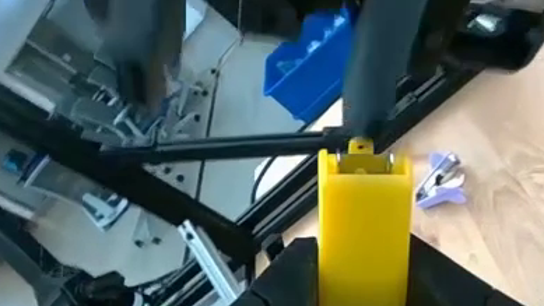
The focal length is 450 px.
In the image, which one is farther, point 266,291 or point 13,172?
point 13,172

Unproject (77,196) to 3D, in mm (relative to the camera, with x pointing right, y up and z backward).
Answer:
(-1518, -344, -3654)

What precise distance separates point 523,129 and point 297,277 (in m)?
0.37

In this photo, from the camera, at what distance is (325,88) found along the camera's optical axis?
2.15 meters

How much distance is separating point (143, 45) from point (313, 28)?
2387mm

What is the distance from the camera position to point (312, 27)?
2382 mm

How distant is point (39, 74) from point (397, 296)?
17.354 feet

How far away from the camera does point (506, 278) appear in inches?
12.22

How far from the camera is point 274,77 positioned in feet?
7.75

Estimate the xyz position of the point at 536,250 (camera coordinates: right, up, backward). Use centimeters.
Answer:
(19.0, -7.0, -30.6)

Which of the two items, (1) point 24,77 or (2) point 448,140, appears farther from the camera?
(1) point 24,77

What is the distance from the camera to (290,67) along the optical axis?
7.946 ft

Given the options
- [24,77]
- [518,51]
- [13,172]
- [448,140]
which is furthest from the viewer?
[24,77]

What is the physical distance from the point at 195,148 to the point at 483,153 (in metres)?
0.29

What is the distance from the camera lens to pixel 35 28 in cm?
465.2

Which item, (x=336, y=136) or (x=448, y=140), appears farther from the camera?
(x=336, y=136)

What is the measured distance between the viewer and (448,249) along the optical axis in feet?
1.20

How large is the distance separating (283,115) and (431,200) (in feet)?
8.14

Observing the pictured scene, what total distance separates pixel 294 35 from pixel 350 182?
9.1cm

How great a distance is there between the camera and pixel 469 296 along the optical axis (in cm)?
6.7

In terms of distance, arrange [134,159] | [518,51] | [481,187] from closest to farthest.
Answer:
[518,51], [481,187], [134,159]

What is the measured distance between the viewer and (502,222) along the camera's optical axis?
13.35 inches

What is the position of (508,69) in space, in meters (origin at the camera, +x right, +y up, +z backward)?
(0.082, 0.029, -0.151)
